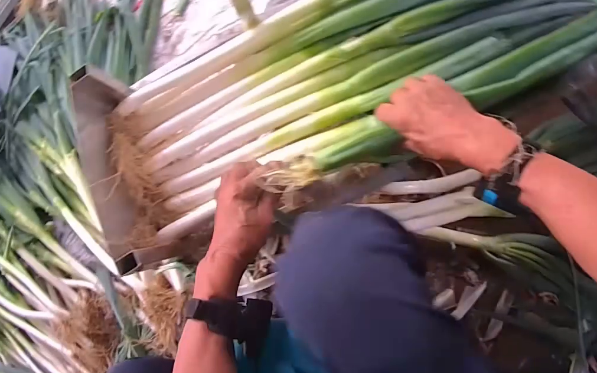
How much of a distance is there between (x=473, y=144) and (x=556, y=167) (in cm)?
9.0

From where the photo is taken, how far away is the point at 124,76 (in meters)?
0.78

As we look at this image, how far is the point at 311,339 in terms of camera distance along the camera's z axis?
0.28 meters

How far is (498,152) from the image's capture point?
1.025ft

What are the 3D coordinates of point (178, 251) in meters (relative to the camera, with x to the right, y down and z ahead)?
(-0.184, 0.095, 0.521)

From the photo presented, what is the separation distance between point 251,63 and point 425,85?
282 mm

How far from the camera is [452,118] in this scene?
35.8 centimetres

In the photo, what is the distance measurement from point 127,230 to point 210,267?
0.16m

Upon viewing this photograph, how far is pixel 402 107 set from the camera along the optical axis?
0.40 metres

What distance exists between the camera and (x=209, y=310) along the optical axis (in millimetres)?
354

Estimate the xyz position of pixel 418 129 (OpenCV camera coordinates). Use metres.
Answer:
(0.131, -0.063, 0.381)

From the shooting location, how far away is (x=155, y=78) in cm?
58.5

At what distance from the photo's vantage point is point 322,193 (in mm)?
525

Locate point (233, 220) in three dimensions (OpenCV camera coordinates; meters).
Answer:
(-0.074, 0.038, 0.406)

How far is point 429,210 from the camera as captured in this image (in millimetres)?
603
